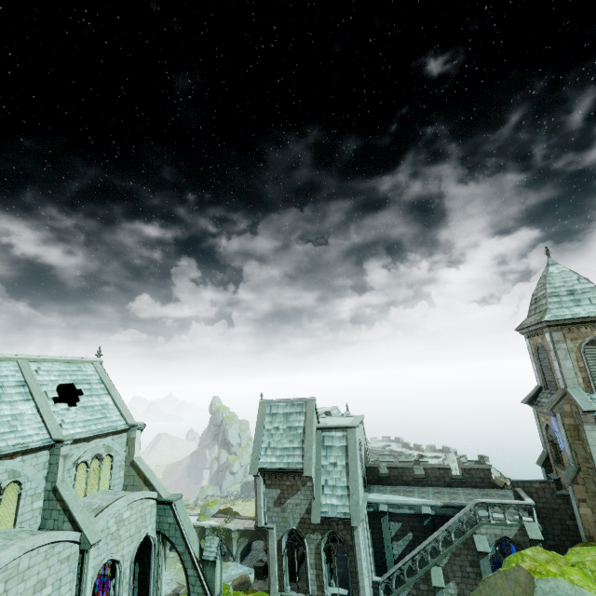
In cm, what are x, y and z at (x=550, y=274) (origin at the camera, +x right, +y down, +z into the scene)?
(2063, -194, 2431)

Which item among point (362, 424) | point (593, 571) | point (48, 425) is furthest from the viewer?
point (362, 424)

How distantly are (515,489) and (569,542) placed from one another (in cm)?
420

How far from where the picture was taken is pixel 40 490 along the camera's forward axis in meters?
18.2

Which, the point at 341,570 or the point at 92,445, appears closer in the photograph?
the point at 92,445

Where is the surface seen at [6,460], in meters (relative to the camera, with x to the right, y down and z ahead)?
(-16.56, 9.22, 16.91)

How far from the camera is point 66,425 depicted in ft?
68.1

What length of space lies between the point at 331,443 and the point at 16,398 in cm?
2325

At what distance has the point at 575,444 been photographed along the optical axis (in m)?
20.4

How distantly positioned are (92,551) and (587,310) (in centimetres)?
3559

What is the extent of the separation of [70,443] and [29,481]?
8.26 ft

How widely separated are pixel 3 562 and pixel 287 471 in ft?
55.2

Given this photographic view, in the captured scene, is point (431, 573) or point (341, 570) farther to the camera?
point (341, 570)

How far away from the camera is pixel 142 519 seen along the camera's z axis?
2072cm

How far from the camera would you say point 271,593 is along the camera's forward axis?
22.9 meters

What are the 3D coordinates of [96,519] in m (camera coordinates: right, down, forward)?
(-12.23, 13.42, 18.08)

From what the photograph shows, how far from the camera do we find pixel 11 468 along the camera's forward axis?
1708cm

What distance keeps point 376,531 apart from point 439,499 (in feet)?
18.9

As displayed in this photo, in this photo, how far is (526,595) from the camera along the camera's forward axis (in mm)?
10664

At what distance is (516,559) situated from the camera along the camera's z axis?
1678 cm

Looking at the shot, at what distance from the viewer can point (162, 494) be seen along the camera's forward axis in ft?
72.4

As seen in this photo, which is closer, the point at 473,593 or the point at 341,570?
the point at 473,593

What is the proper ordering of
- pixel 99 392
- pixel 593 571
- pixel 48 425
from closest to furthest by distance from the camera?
1. pixel 593 571
2. pixel 48 425
3. pixel 99 392
